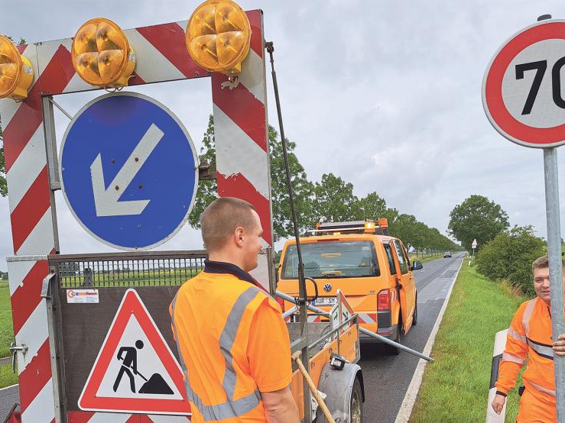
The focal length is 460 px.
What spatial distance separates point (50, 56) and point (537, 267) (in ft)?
10.6

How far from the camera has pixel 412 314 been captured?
1007 cm

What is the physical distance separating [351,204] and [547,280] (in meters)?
27.0

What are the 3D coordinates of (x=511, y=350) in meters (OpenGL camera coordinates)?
(1.63, -0.99, -3.17)

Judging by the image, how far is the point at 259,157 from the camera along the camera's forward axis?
215cm

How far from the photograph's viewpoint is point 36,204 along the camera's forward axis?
2414mm

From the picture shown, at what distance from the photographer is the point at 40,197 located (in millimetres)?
2411

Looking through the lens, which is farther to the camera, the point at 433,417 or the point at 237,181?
the point at 433,417

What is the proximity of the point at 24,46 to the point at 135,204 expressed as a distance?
1.03 meters

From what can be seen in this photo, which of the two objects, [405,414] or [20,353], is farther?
[405,414]

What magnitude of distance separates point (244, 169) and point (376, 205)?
131 feet

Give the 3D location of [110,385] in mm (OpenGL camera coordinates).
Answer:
(-847, -863, -2299)

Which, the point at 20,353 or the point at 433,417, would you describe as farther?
the point at 433,417

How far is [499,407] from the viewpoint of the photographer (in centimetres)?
313

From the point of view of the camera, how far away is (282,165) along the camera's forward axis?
15222mm

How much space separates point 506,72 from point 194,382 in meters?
2.08

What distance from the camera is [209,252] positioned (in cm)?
186

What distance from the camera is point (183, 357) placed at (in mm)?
1845

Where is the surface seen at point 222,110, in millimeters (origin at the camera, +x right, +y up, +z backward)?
(-282, 482, -2189)

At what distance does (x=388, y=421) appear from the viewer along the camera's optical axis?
498cm

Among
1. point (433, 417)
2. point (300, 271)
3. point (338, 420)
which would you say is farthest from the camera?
point (433, 417)

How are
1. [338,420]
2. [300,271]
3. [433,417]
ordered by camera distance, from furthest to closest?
[433,417] → [338,420] → [300,271]

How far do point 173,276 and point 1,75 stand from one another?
4.11 ft
